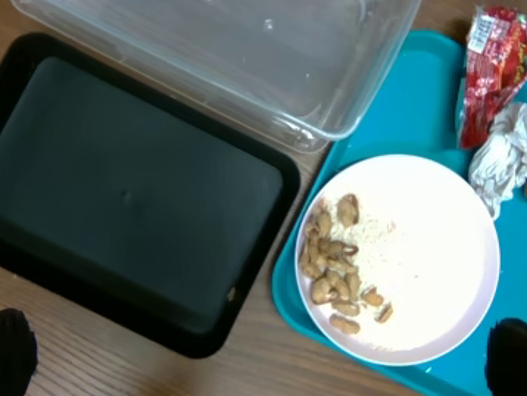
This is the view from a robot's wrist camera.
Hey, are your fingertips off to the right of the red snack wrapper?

no

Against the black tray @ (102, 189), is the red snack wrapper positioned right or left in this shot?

right

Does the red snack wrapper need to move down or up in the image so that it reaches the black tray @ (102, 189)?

down

